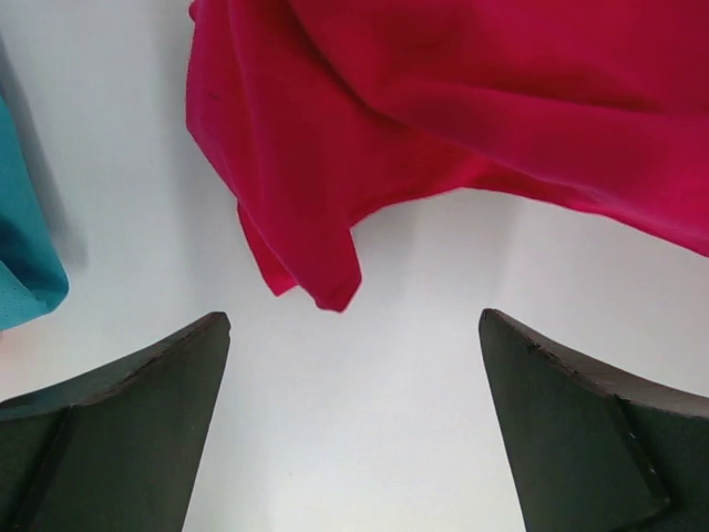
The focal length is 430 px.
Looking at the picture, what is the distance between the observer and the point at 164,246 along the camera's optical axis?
0.672 ft

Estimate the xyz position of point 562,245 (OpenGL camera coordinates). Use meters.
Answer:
(0.095, 0.011, -0.201)

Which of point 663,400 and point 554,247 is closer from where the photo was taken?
point 663,400

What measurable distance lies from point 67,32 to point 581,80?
0.636 ft

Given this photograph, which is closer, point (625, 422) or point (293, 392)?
point (625, 422)

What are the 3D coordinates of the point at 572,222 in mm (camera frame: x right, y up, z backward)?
(98, 22, -197)

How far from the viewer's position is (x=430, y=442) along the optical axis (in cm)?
24.4

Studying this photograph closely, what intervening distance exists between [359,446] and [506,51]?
0.684 ft

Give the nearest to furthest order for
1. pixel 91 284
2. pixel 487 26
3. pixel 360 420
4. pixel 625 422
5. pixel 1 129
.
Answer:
pixel 625 422 → pixel 487 26 → pixel 1 129 → pixel 91 284 → pixel 360 420

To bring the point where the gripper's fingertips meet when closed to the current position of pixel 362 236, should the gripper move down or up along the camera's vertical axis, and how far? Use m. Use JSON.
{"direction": "up", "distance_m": 0.033}

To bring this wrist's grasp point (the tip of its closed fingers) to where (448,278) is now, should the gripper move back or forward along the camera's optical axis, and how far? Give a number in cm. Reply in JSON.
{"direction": "forward", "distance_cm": 5.9}

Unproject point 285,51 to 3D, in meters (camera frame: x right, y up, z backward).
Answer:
(-0.021, 0.062, -0.123)

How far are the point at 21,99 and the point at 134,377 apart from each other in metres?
0.164

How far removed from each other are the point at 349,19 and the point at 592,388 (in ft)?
0.364

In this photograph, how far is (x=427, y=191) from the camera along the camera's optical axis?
0.163m

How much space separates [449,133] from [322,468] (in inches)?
8.03

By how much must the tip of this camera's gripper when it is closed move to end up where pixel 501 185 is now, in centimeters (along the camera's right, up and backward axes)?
(5.7, 5.0, -1.7)

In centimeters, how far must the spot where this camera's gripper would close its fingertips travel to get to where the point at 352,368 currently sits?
8.5

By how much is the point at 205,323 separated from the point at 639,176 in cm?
14.0

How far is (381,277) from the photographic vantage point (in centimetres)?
20.8

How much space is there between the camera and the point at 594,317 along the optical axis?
214 millimetres

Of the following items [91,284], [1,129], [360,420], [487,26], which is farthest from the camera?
[360,420]

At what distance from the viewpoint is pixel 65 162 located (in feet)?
0.628

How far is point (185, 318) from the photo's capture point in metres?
0.219

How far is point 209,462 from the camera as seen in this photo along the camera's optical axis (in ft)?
0.832

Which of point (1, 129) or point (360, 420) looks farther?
point (360, 420)

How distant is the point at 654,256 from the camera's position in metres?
0.202
